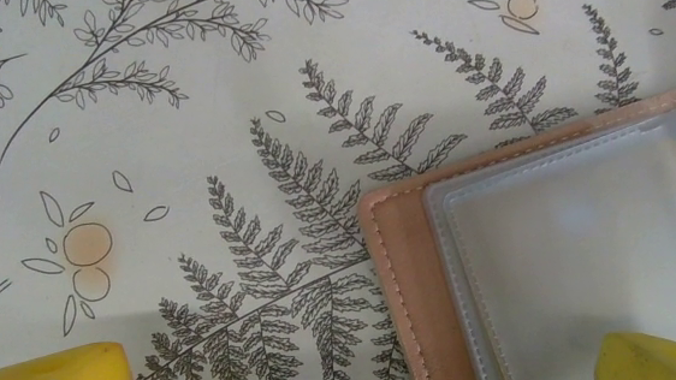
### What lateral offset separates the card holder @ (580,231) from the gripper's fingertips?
Around 2.0 in to the right.

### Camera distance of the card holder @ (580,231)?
The camera is 4.3 in from the card holder @ (580,231).

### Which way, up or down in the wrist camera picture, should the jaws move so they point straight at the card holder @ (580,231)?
Up, as the camera sees it.

